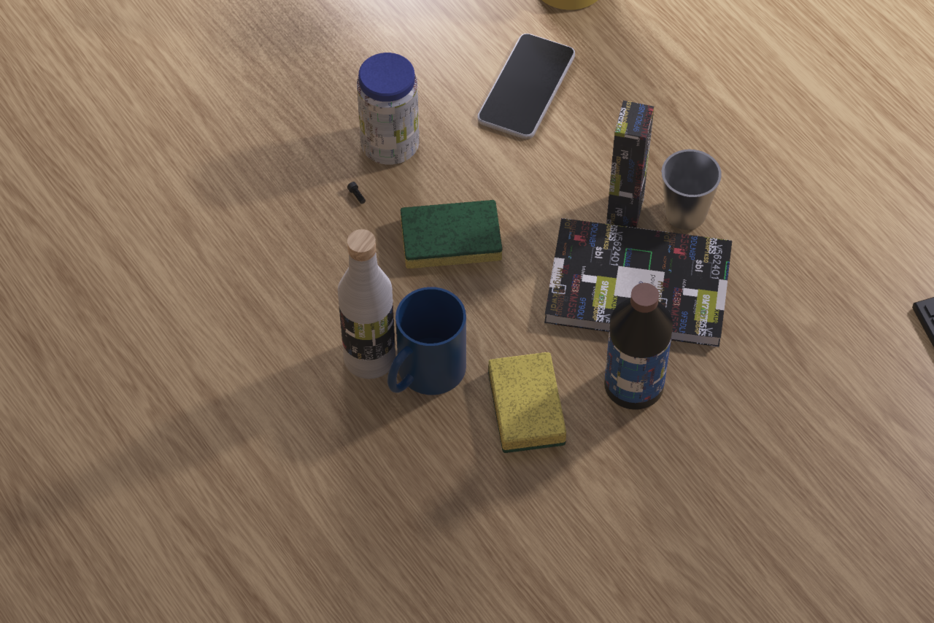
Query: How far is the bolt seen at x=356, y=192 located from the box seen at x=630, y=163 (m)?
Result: ~0.35 m
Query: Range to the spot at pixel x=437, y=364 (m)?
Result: ~2.40 m
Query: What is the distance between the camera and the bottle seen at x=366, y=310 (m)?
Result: ~2.35 m
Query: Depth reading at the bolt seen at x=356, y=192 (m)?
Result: ~2.60 m
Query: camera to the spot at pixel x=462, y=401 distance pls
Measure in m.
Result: ~2.45 m
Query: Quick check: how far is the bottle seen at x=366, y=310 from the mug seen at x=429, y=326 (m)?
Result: ~0.14 m
